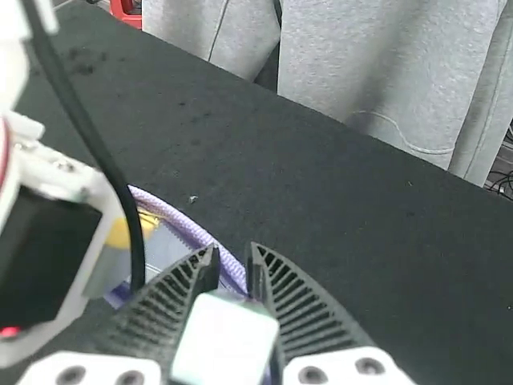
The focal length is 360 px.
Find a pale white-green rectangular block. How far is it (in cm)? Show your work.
Location: (221, 337)
Endpoints: (184, 329), (269, 360)
Size in the image = sqrt((269 - 184)**2 + (360 - 329)**2) = 90 px
Actual size ~ 2.0 cm
Depth = focal length * actual size / size in the image = 360 * 2.0 / 90 = 8.0 cm
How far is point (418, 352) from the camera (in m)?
0.294
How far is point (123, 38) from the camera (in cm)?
49.1
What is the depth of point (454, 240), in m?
0.340
